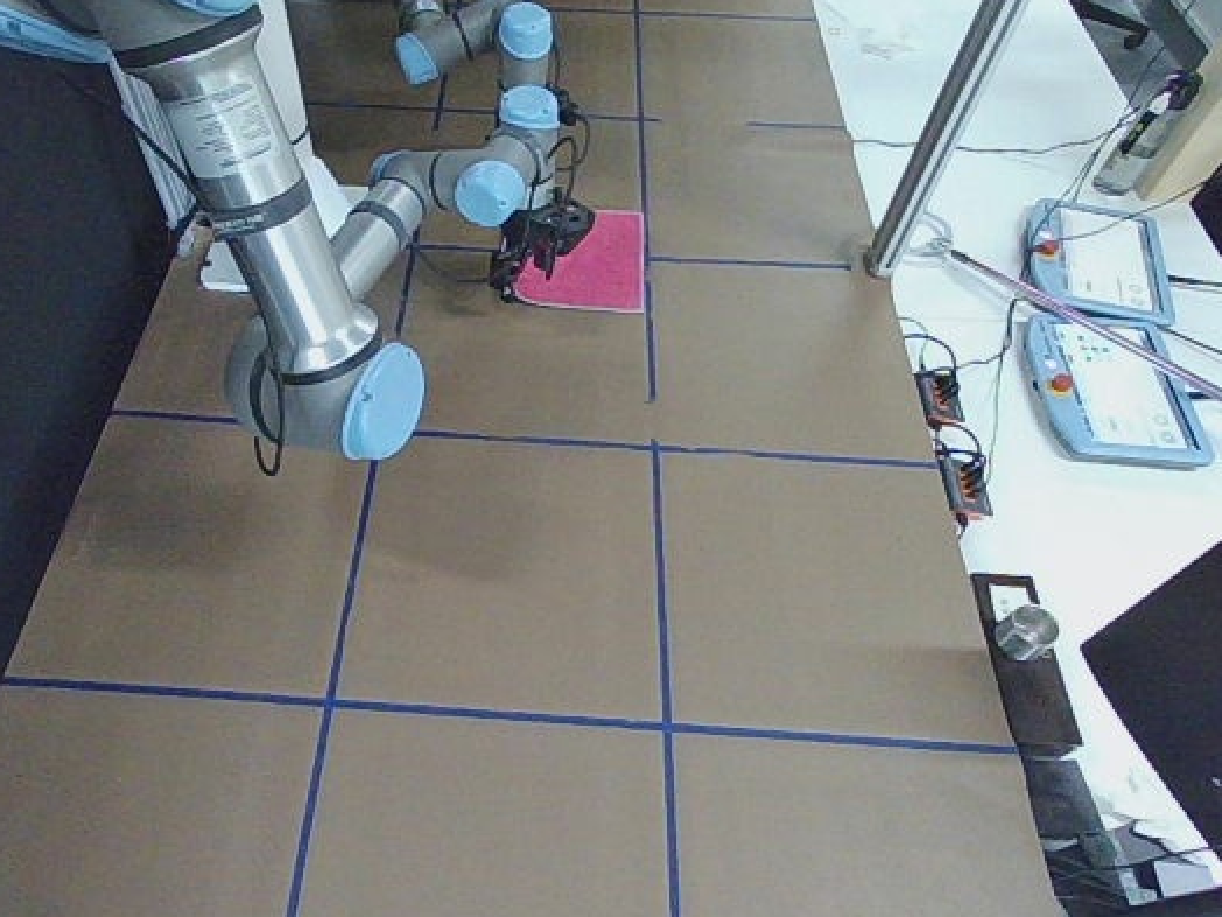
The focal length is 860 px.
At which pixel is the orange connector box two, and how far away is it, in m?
(961, 470), 1.292 m
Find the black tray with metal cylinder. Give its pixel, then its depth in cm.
(1036, 691), 106.6 cm
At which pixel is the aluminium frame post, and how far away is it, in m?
(924, 171), 1.262 m
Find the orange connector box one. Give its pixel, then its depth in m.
(940, 393), 1.373 m
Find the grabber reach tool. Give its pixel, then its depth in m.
(929, 236), 1.628 m
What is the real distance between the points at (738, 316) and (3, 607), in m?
1.186
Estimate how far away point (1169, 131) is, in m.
1.623
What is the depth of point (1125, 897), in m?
0.971
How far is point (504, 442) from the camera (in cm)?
123.6
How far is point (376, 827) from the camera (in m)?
0.943
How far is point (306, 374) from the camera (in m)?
0.799
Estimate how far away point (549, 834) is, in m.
0.938
